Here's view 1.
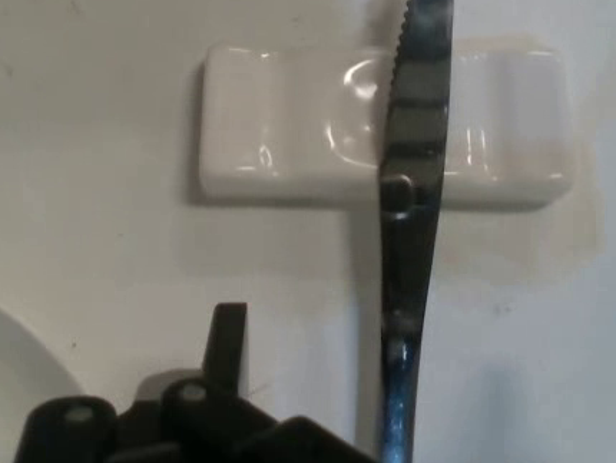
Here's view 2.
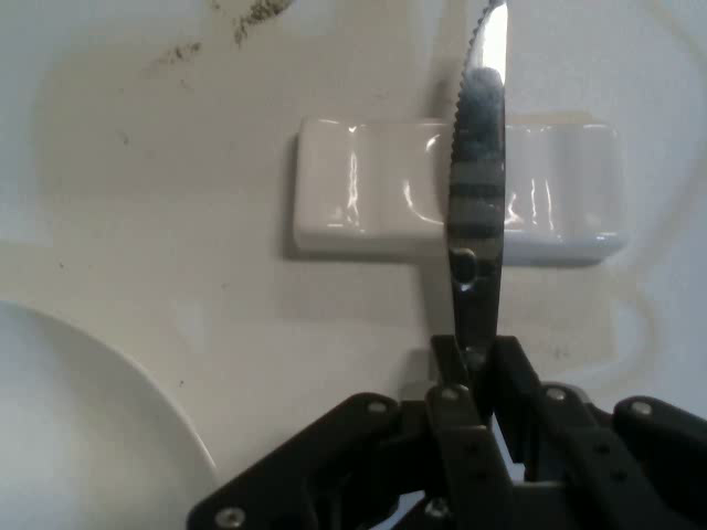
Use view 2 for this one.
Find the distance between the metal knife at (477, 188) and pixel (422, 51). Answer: 2.2 in
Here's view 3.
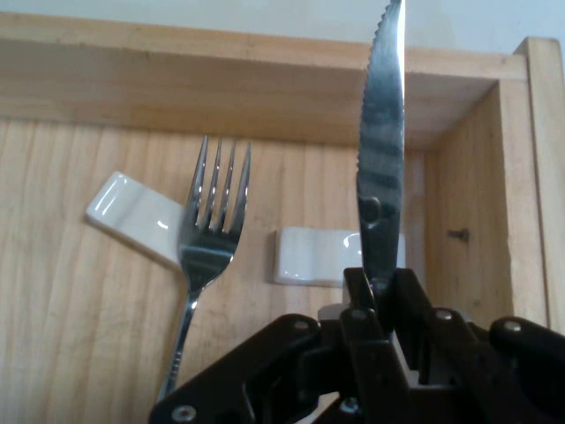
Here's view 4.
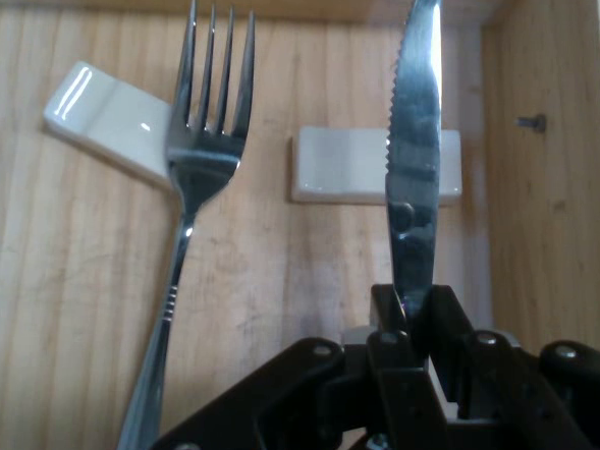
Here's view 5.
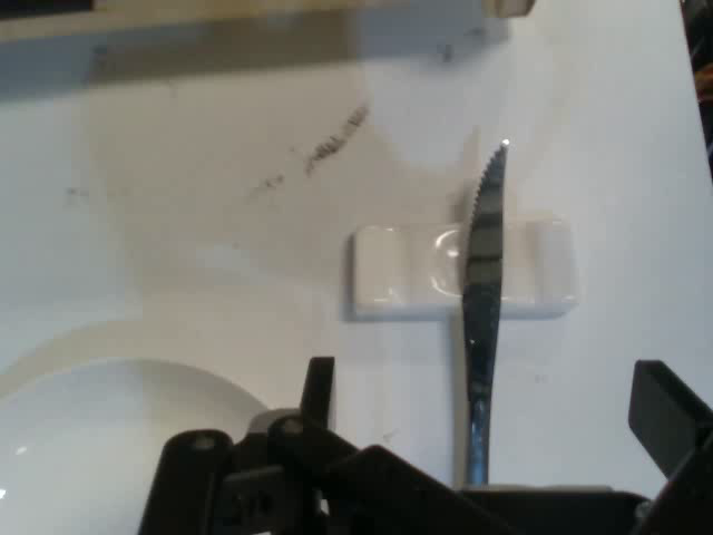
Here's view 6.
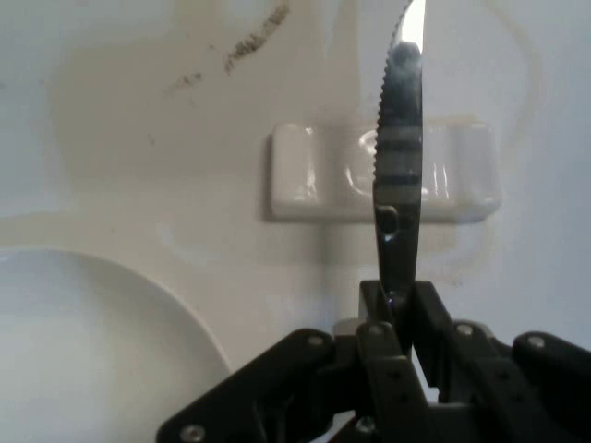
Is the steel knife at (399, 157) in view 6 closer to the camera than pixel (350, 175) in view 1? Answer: yes
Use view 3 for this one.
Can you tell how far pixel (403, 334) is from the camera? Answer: 6.2 in
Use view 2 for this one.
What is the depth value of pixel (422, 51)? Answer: 8.6 in
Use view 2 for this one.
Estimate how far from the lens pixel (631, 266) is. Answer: 8.2 in
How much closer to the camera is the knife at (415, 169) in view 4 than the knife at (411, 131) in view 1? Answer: 2.1 in
